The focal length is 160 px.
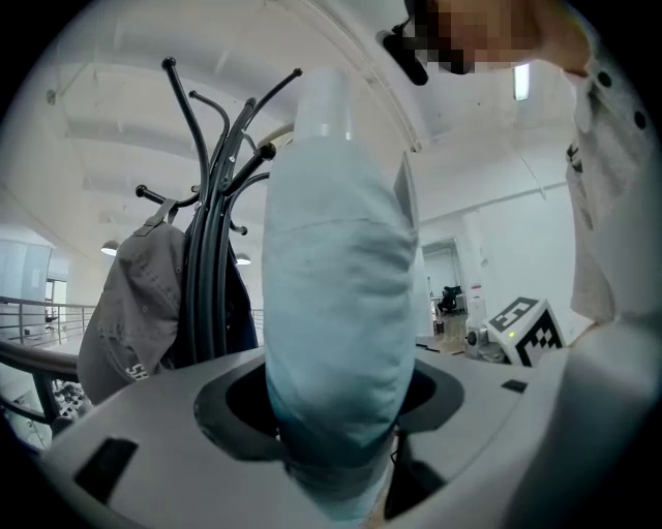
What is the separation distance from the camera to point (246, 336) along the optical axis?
24.9 centimetres

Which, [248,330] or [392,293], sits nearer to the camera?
[392,293]

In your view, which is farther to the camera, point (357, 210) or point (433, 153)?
point (433, 153)

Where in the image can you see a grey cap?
[136, 301]

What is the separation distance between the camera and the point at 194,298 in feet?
0.546

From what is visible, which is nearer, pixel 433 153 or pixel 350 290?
pixel 350 290

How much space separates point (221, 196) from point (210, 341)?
22.0 centimetres

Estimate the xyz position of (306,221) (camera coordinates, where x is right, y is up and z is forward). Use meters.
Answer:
(-0.011, 0.020, 0.067)

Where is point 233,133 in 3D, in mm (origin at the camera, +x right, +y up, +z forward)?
(-203, 278, 234)

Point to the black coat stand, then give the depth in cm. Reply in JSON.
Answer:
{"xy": [212, 208], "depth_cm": 19.7}

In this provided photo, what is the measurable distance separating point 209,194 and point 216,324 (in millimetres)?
195

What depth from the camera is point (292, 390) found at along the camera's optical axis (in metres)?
0.061

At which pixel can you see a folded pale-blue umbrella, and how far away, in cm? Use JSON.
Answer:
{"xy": [336, 301], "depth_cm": 6.2}

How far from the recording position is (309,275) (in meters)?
0.065

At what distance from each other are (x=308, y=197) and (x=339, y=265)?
0.035 meters

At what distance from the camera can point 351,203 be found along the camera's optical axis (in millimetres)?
66

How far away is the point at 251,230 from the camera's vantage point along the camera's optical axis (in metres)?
4.405

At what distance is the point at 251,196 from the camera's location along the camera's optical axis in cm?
337.6

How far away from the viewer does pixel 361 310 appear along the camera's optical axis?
0.202 feet

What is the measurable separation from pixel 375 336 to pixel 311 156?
0.092 metres
